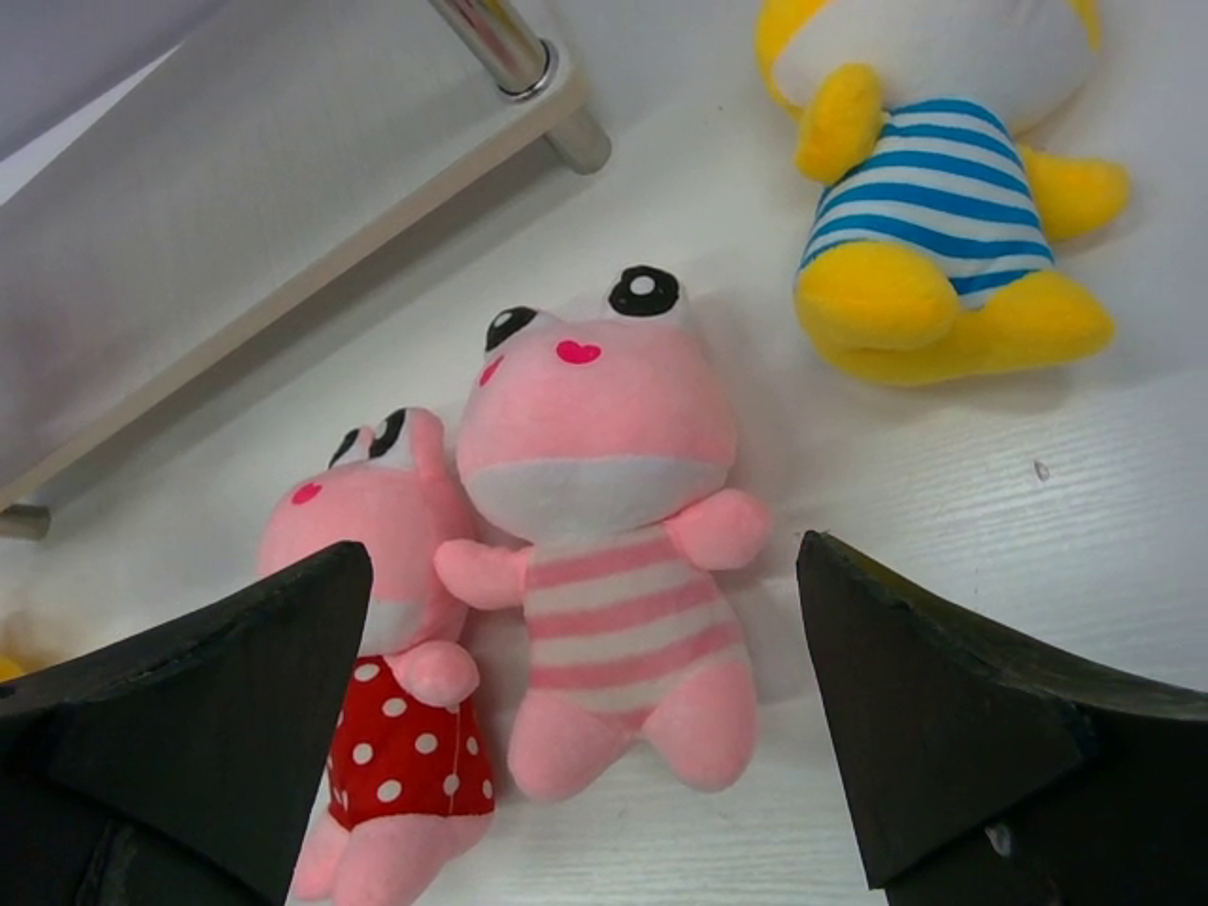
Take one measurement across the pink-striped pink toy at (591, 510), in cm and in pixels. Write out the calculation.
Actual size ≈ 19.7 cm
Endpoints: (519, 308), (688, 783)
Apparent size = sqrt((688 - 519)^2 + (783 - 308)^2) = 504 px
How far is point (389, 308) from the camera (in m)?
0.416
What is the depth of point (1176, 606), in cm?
24.6
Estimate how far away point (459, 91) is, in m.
0.336
